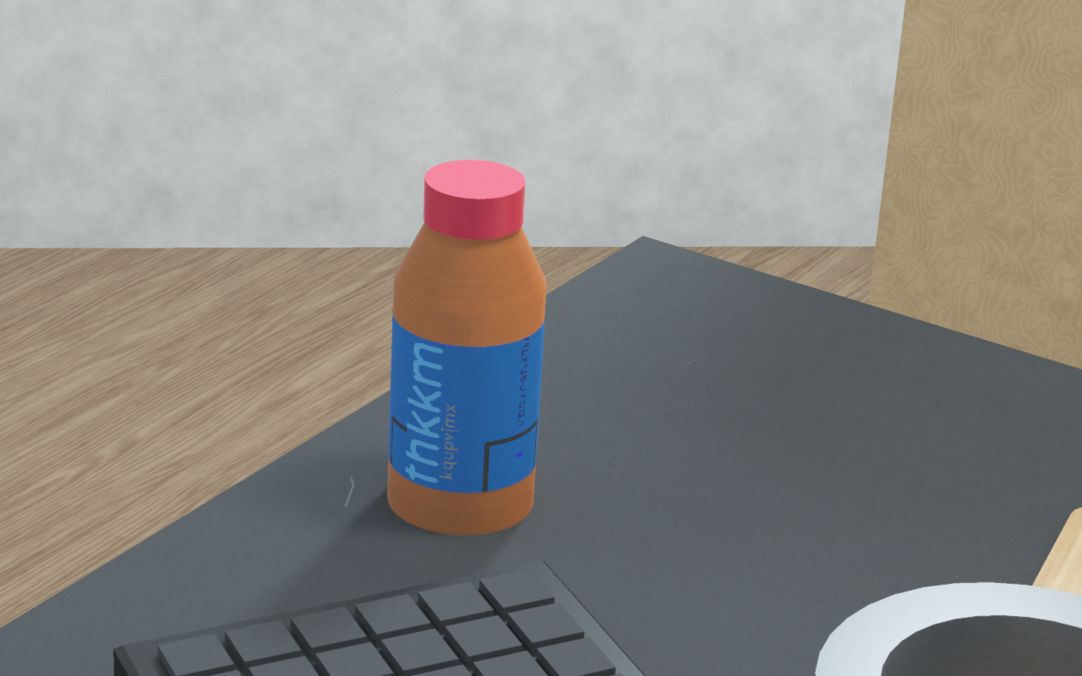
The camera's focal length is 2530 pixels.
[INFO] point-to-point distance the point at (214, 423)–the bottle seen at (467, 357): 77.6 inches.
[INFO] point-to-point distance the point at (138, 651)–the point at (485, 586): 3.9 inches.
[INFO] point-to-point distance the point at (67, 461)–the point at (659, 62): 35.7 inches.
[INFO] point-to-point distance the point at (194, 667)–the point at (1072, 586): 10.6 inches.
